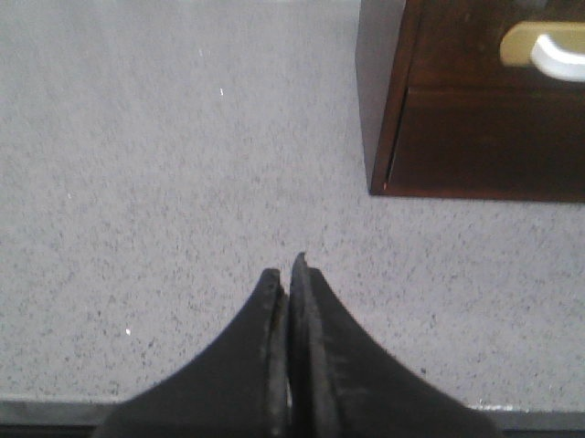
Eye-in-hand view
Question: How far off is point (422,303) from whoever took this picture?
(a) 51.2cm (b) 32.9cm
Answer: b

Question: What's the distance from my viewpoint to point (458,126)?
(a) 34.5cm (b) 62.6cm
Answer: a

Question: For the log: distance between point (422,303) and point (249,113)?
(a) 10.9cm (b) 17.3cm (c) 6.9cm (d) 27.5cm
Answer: d

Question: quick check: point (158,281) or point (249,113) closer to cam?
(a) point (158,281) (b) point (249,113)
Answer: a

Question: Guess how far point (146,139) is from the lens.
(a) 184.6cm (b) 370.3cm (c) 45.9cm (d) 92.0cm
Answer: c

